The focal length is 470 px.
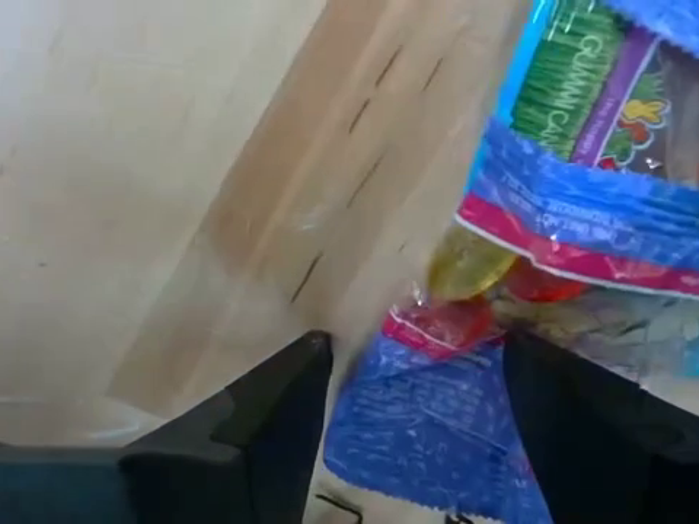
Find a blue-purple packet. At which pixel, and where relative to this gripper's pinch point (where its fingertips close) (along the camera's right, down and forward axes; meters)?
(417, 414), offset (0.001, 0.017, 0.005)

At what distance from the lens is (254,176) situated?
0.089 m

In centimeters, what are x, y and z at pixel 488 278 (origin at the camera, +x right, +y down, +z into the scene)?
(2.9, 0.3, 9.7)

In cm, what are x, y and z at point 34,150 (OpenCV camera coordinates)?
(-5.6, -2.0, 8.7)

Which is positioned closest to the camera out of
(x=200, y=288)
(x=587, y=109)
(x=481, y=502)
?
(x=587, y=109)

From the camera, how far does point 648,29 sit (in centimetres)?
6.8

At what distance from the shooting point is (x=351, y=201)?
0.302ft

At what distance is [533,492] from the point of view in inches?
4.74

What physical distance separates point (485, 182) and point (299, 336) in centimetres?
5.3

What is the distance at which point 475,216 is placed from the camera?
0.088m

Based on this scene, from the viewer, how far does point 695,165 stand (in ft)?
0.261

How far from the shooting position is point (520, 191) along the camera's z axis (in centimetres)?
8.3

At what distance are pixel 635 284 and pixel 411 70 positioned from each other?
5.8 cm

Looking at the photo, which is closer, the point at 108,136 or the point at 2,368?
the point at 108,136

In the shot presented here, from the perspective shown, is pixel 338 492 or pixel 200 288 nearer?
pixel 200 288

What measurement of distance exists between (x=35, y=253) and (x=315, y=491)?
9.3 cm

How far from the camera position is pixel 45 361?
0.362ft

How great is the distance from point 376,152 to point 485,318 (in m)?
0.044
